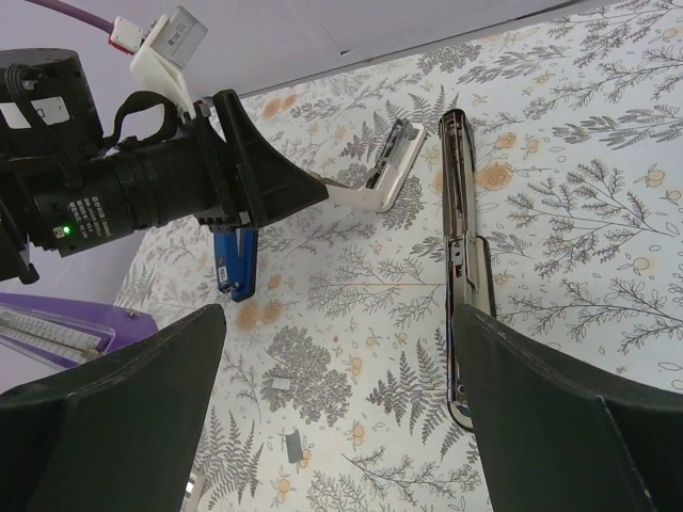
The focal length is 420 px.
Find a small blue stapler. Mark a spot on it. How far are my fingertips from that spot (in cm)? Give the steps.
Where the fingertips would meet: at (337, 314), depth ≈ 14.9 cm
Small blue stapler: at (236, 248), depth ≈ 52.9 cm
Ahead = object depth − fingertip depth = 52.9 − 14.9 = 38.0 cm
Right of the fingertips ≈ -13.2 cm
Down from the fingertips ≈ -3.5 cm
Distance = √(ahead² + right² + down²) = √(38.0² + (-13.2)² + (-3.5)²) = 40.4 cm
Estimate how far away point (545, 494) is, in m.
0.082
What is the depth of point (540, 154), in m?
0.363
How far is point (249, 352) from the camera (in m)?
0.486
